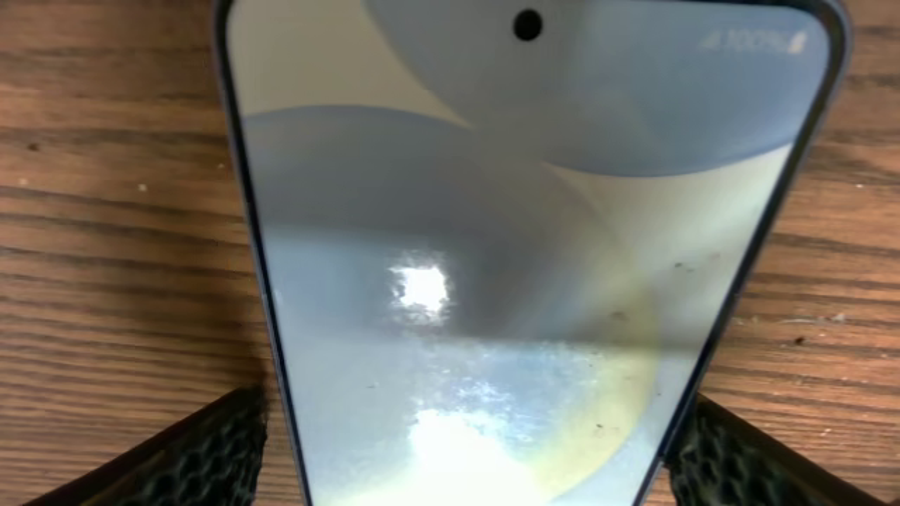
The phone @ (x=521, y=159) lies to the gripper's right.
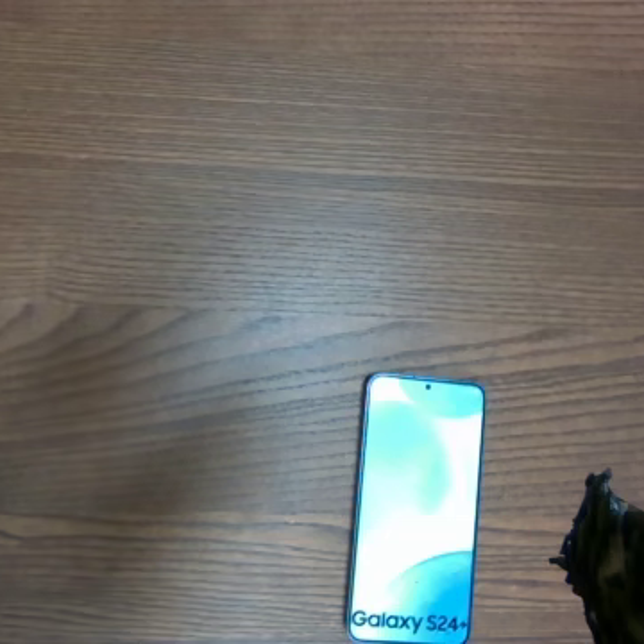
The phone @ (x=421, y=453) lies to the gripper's right.
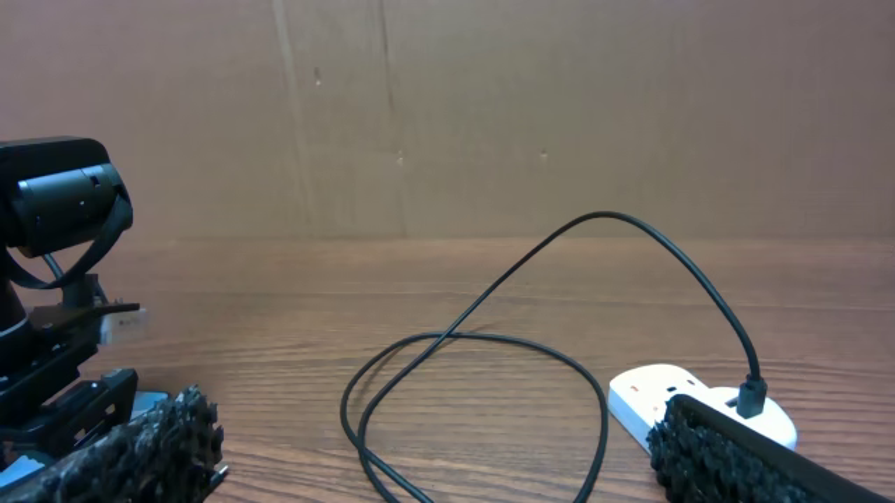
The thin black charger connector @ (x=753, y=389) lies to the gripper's right.
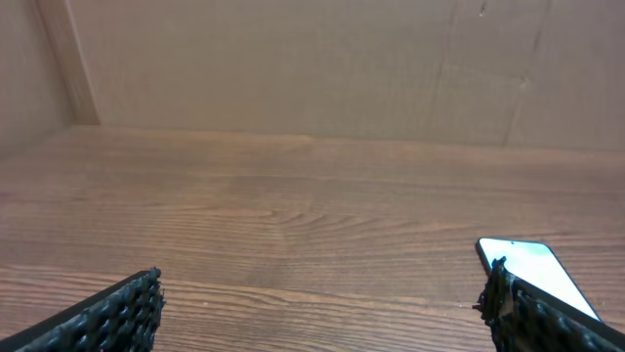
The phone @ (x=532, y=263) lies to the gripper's right.
